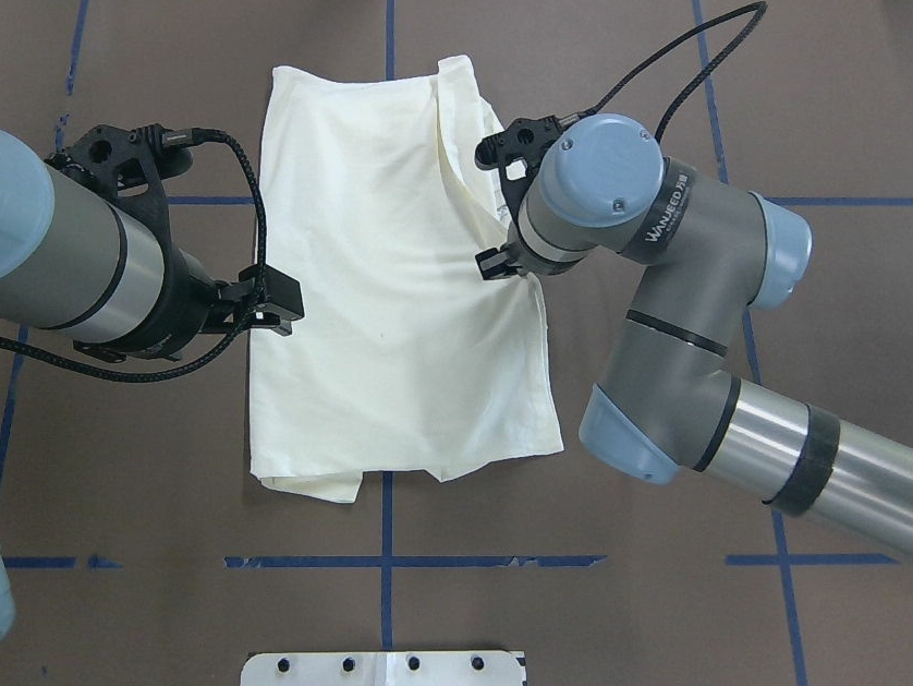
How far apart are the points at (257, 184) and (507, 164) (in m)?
0.331
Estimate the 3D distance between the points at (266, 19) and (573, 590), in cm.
77.2
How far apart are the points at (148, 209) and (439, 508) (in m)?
0.465
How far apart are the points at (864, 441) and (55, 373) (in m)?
0.756
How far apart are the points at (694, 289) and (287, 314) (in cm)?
28.5
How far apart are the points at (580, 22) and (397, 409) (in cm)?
56.3
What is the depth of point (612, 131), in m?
0.517
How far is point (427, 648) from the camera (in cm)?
72.6
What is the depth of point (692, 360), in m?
0.537
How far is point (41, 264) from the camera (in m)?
0.331
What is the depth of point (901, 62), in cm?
97.9
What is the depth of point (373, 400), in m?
0.789
